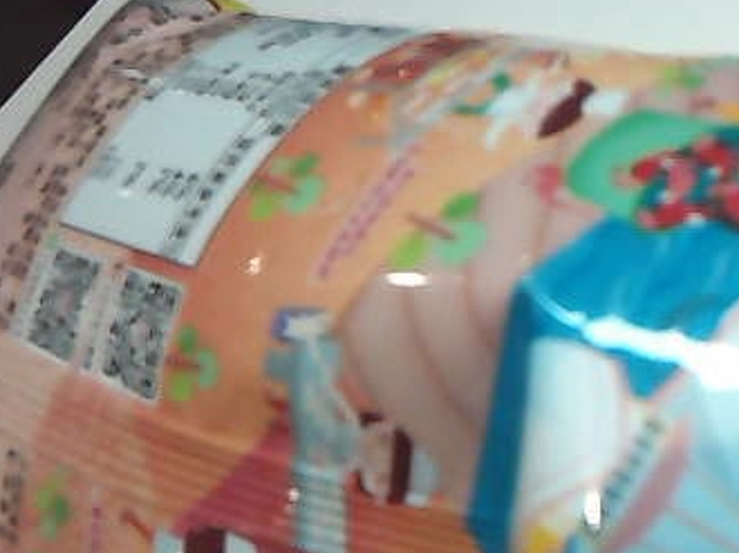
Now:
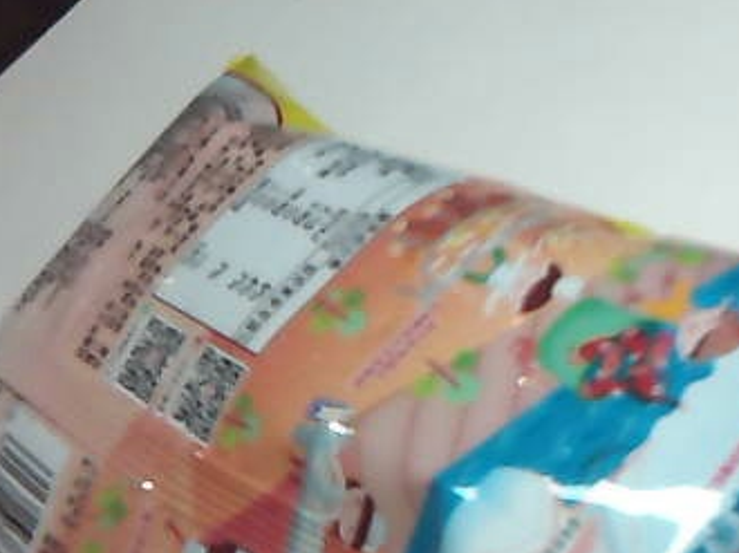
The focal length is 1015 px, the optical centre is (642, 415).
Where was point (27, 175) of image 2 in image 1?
hidden
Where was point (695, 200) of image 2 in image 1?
out of view
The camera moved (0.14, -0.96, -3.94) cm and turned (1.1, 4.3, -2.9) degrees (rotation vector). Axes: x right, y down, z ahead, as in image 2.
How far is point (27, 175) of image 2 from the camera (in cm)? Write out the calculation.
Same point in image 1: hidden, so can't triangulate
Depth by eye ≈ 47.1 cm
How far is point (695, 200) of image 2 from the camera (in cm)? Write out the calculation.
Same point in image 1: out of view, so can't triangulate
Depth by eye ≈ 27.2 cm
